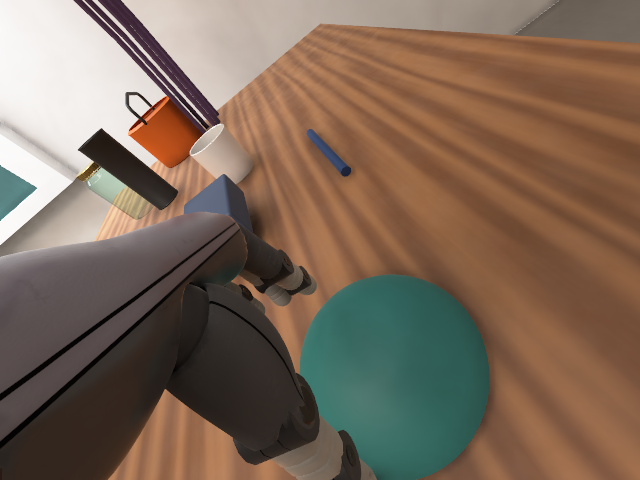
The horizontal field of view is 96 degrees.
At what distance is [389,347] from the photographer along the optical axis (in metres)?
0.192

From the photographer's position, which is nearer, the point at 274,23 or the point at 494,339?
the point at 494,339

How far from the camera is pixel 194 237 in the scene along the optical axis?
8.8 centimetres

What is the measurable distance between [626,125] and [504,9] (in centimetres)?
199.1

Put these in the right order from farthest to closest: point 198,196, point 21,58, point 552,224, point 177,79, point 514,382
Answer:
point 21,58 → point 177,79 → point 198,196 → point 552,224 → point 514,382

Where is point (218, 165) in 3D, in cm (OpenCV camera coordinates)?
(-19.8, -14.5, 56.7)

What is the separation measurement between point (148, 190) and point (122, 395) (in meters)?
0.798

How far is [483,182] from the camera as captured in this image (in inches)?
11.42

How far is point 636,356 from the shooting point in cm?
16.7

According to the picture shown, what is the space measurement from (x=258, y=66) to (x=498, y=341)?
5.225ft

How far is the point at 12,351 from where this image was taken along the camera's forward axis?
3.9cm

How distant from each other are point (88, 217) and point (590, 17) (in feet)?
9.324

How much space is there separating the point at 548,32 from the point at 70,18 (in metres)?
2.287

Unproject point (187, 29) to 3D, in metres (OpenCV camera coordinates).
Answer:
(-0.578, -0.918, 1.267)

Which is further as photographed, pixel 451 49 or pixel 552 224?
pixel 451 49

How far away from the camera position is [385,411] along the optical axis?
0.180 metres

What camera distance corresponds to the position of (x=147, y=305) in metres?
0.057

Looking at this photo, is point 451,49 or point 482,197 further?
point 451,49

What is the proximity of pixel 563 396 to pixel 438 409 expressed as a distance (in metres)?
0.073

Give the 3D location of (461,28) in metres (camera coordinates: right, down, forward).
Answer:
(0.791, -1.182, 1.622)

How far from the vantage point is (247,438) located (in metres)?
0.080

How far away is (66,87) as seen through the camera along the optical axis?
125.5 centimetres

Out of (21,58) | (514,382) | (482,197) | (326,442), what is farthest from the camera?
(21,58)
